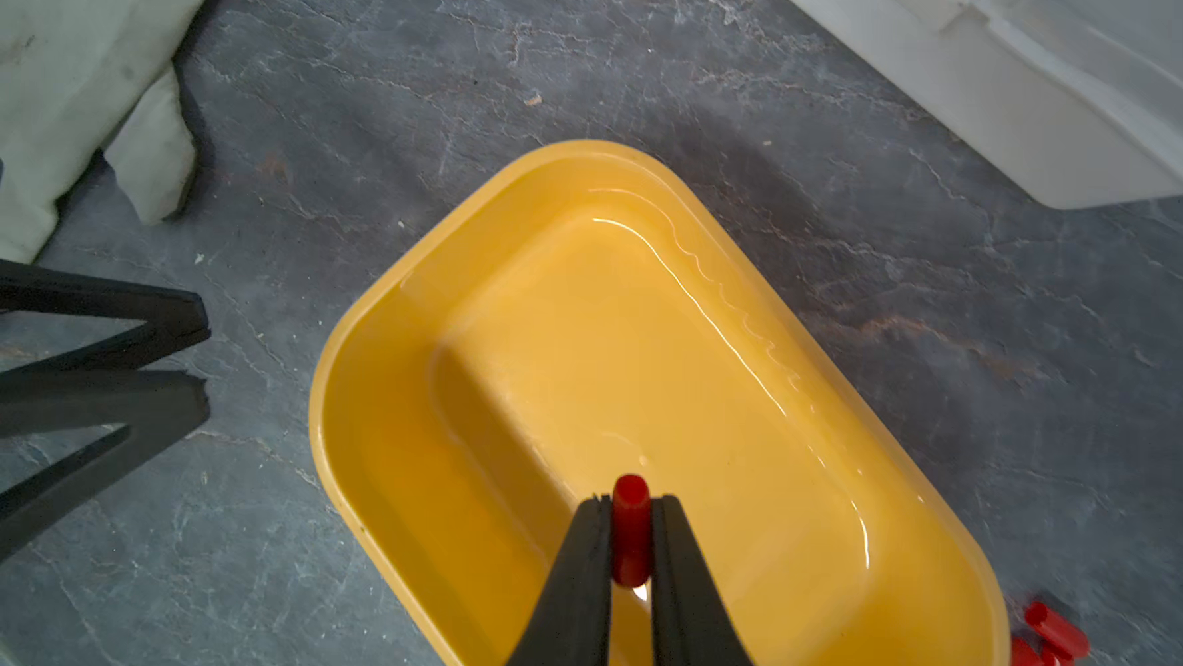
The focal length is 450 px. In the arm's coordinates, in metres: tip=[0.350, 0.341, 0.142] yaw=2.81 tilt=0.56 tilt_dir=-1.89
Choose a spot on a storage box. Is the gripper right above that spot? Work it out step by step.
Storage box: pixel (324, 417)
Where the gripper would land: (632, 533)
Error right in the picture: about -0.111 m
Error up in the picture: about 0.009 m
Picture right, in the arm's axes = (cos(yaw), sin(yaw)) = (cos(2.81), sin(2.81)) = (-0.946, 0.326)
Picture up, in the arm's axes = (-sin(yaw), cos(yaw)) = (-0.326, -0.946)
Move = error right * picture right + error up * picture up = -0.111 * (-0.946, 0.326) + 0.009 * (-0.326, -0.946) = (0.102, -0.045) m
Goal = tip + move = (0.350, 0.341) + (0.102, -0.045) = (0.452, 0.296) m
Length of the move = sqrt(0.102^2 + (-0.045)^2) = 0.111 m
Lined up (within 0.02 m)? 0.111 >= 0.02, so no
